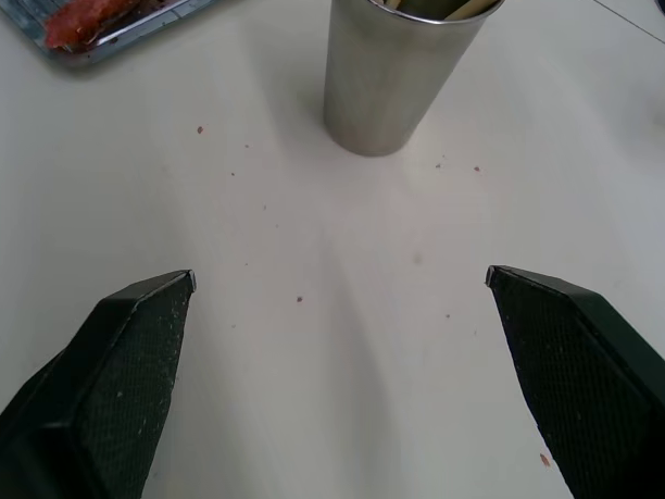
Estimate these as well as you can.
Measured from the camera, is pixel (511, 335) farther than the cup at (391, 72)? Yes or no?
No

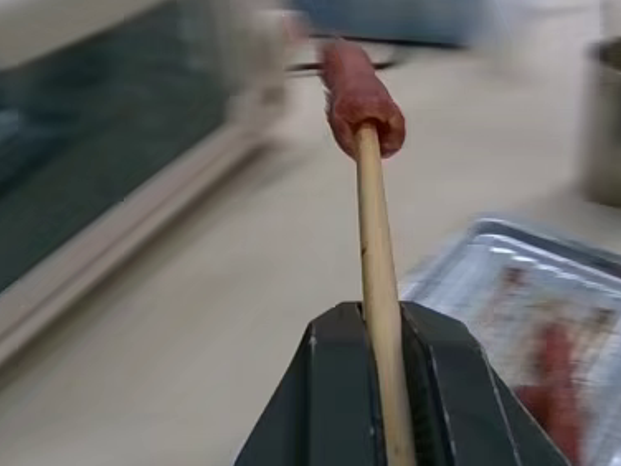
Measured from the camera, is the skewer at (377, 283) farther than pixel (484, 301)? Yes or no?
No

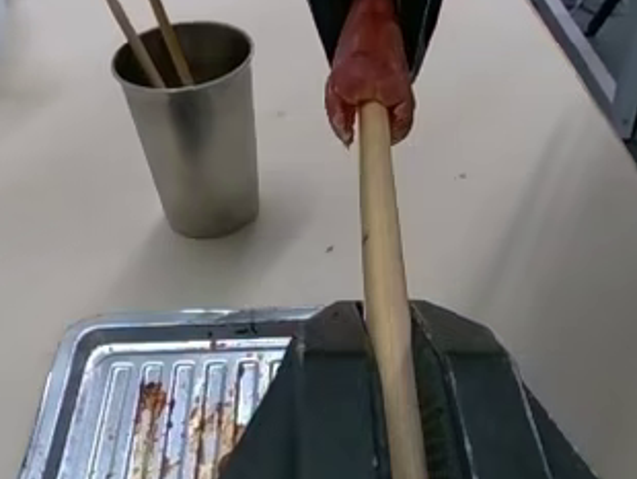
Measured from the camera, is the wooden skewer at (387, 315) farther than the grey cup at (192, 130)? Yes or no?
No

